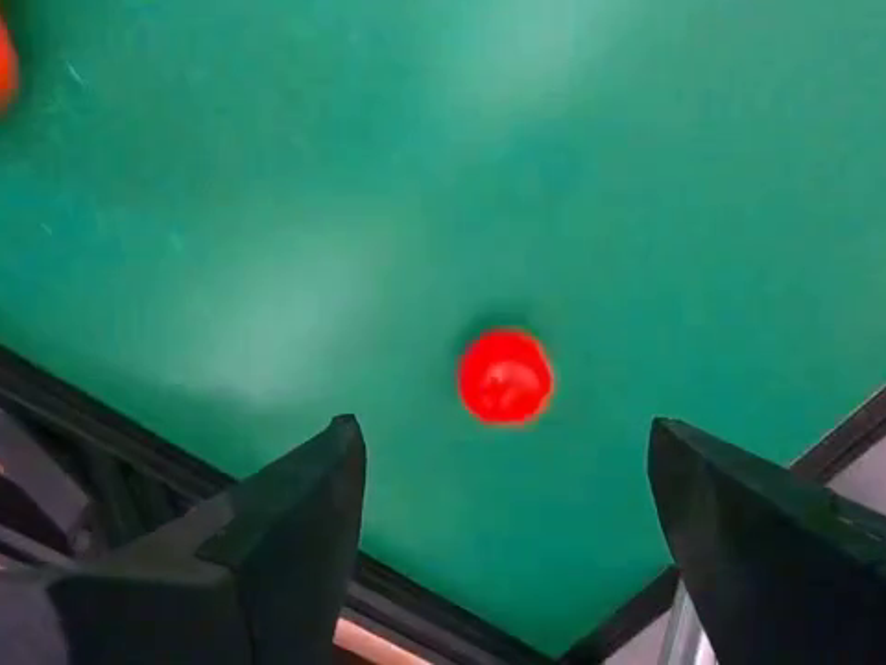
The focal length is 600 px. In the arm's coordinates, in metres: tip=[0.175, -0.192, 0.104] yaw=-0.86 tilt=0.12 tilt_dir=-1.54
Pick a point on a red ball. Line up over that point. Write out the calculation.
Red ball: pixel (506, 372)
Spot straight below the gripper: (455, 264)
Gap right in the picture ~ 0.015 m
Gap up in the picture ~ -0.030 m
Picture right, in the arm's axes = (cos(yaw), sin(yaw)) = (cos(-0.86), sin(-0.86)) = (0.652, -0.758)
Picture up, in the arm's axes = (-sin(yaw), cos(yaw)) = (0.758, 0.652)
Move = gap right * picture right + gap up * picture up = 0.015 * (0.652, -0.758) + (-0.030) * (0.758, 0.652) = (-0.013, -0.031) m
New position = tip + move = (0.175, -0.192) + (-0.013, -0.031) = (0.162, -0.223) m
Length of the move = sqrt((-0.013)**2 + (-0.031)**2) = 0.034 m
Lined up to begin with (within 0.02 m)? 0.034 >= 0.02, so no
